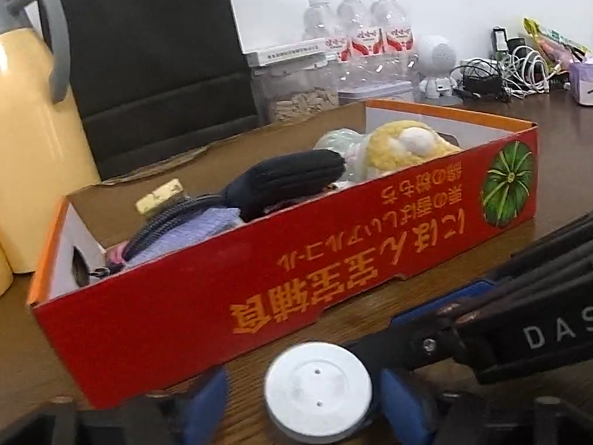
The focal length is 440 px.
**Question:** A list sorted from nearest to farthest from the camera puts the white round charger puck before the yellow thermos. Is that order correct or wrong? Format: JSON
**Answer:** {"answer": "correct"}

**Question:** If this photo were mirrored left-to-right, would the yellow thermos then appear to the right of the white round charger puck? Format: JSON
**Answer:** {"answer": "yes"}

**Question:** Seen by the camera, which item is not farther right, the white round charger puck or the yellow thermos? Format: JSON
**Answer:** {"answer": "the yellow thermos"}

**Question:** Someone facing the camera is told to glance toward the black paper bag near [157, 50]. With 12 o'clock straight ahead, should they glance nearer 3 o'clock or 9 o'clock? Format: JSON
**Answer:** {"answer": "3 o'clock"}

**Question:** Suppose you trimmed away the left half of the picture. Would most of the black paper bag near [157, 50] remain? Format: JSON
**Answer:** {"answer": "no"}

